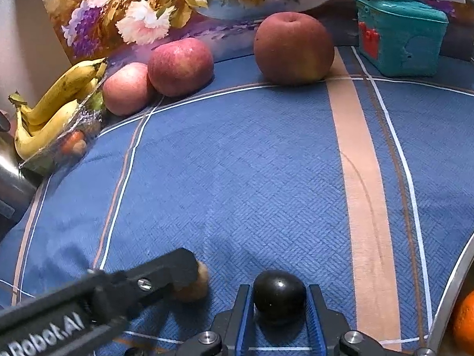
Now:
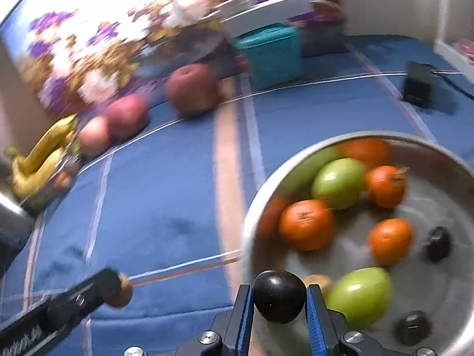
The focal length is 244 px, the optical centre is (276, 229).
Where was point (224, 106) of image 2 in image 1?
[340, 83]
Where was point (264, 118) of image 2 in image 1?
[405, 120]
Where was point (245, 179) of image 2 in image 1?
[392, 219]
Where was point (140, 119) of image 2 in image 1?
[201, 73]
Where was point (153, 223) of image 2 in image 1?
[218, 256]
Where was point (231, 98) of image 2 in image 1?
[348, 75]
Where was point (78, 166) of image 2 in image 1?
[97, 127]
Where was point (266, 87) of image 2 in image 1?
[392, 75]
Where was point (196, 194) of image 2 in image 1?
[307, 224]
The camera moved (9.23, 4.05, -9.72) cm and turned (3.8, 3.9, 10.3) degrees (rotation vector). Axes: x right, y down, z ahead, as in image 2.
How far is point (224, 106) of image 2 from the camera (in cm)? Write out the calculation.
In image 1: (340, 83)
Lens distortion: too large to triangulate
Estimated depth ≈ 30.4 cm
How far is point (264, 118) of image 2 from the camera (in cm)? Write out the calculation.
In image 1: (405, 120)
Lens distortion: too large to triangulate
Estimated depth ≈ 27.6 cm
